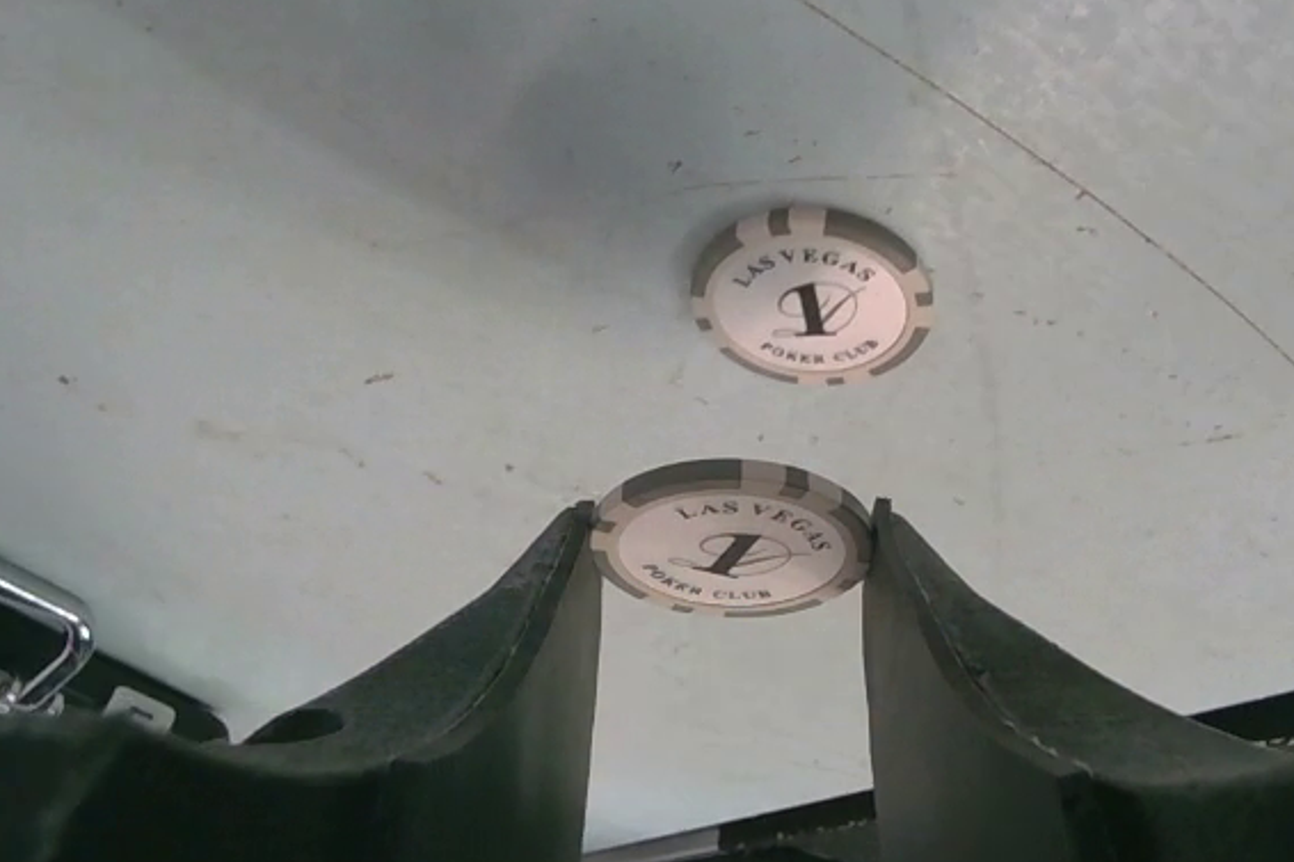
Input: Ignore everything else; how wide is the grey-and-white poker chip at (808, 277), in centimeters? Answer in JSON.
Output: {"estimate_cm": 3.9}
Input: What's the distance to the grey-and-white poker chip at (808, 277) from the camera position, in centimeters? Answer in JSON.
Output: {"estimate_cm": 15.8}
